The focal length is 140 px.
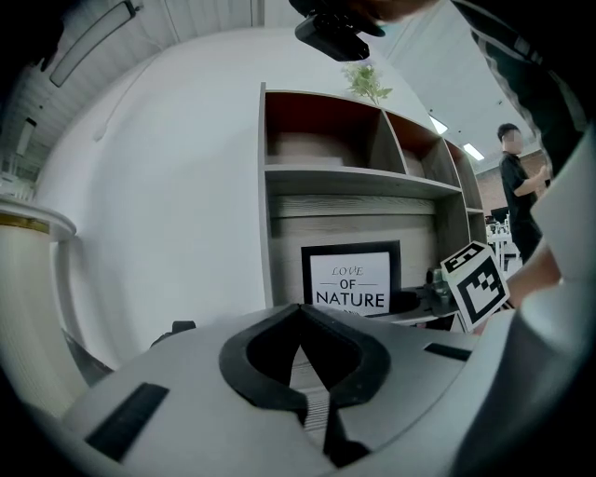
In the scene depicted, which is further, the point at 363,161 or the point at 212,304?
the point at 363,161

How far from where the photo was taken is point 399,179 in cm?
26.2

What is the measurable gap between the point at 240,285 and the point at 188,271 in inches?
6.26

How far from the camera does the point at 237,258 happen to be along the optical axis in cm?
34.8

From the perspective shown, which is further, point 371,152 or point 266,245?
point 371,152

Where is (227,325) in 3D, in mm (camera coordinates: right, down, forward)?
(-42, 52, 70)

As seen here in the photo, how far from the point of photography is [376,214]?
1.275 ft

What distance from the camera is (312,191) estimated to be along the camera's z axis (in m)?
0.33

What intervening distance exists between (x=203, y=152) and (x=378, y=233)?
596mm

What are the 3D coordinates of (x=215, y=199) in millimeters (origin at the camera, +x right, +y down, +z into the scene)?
(-231, -106, 350)

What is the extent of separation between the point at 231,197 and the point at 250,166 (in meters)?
0.11

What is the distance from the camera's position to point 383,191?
34.0 centimetres

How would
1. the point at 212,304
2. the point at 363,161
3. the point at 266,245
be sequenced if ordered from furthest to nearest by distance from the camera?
the point at 363,161, the point at 212,304, the point at 266,245

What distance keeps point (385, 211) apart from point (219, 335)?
469 millimetres

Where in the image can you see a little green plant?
(368,81)

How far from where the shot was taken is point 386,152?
31.1 centimetres

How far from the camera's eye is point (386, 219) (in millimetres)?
394

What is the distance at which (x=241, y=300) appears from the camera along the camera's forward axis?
0.34m
